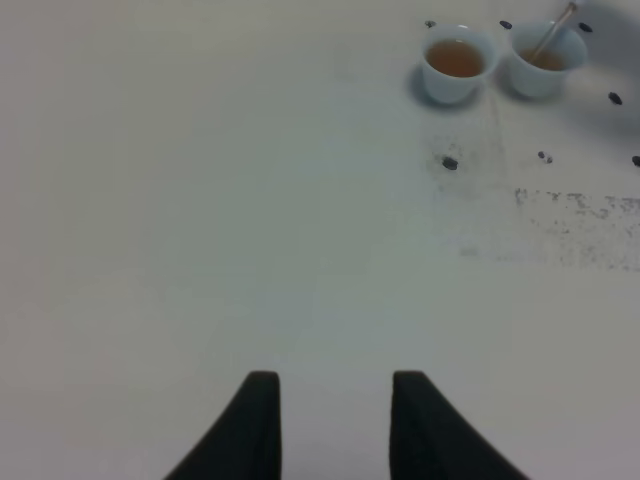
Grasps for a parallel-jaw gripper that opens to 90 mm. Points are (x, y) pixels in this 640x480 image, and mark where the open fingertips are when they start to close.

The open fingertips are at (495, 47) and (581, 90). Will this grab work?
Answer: Yes

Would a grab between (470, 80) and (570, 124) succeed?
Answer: No

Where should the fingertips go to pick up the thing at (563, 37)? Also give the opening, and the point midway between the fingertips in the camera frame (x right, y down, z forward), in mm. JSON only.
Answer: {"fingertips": [[486, 51], [584, 92]], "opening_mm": 81, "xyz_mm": [163, -134, 477]}

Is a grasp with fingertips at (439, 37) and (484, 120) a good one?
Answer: Yes

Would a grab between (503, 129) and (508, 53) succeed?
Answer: No

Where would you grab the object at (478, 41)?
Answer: [[400, 63], [499, 94]]

